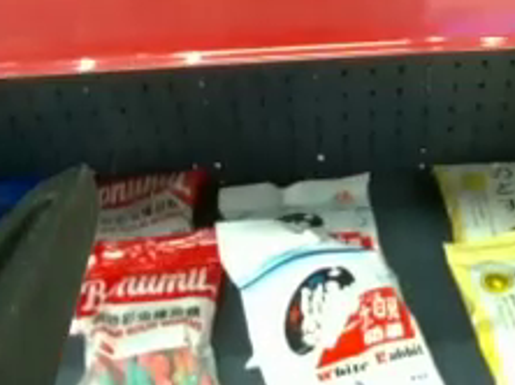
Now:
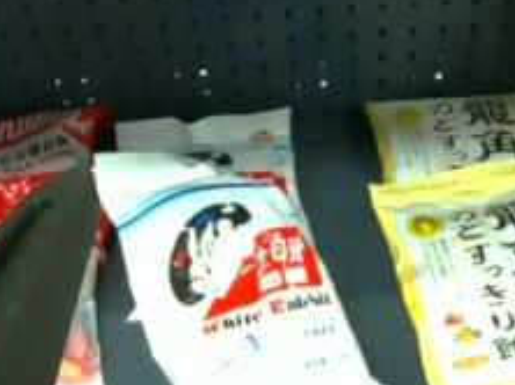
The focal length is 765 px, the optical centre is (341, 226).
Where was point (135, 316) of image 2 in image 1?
[253, 363]
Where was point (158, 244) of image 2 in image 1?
[275, 303]
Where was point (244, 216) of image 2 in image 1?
[349, 279]
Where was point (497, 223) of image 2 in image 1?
out of view
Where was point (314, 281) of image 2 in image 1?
[408, 334]
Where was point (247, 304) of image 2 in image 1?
[354, 355]
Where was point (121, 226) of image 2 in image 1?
[243, 286]
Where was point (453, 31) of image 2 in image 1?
[513, 107]
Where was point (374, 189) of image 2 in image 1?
[448, 247]
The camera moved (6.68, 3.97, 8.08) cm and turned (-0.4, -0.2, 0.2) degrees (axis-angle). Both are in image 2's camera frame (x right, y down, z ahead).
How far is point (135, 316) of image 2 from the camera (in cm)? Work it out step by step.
Match in image 1: (253, 363)
Lens distortion: small
Without the rotation = (253, 363) rotated by (0.4, 0.2, -0.2) degrees = (256, 358)
Shift in x = 256 - 135 = 121 px
Pixels from centre = 256 - 341 = -85 px
Depth = (focal length * move right - pixels from centre * move ahead) / shift = (765 * 6.68 - (-85) * 8.08) / 121 = (5110.2 - (-686.8)) / 121 = 5797 / 121 = 47.9 cm
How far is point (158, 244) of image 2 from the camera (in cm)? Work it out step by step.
Match in image 1: (275, 303)
Lens distortion: small
Without the rotation = (275, 303) rotated by (0.4, 0.2, -0.2) degrees = (278, 298)
Shift in x = 278 - 158 = 120 px
Pixels from centre = 278 - 341 = -63 px
Depth = (focal length * move right - pixels from centre * move ahead) / shift = (765 * 6.68 - (-63) * 8.08) / 120 = (5110.2 - (-509.04)) / 120 = 5619.24 / 120 = 46.8 cm
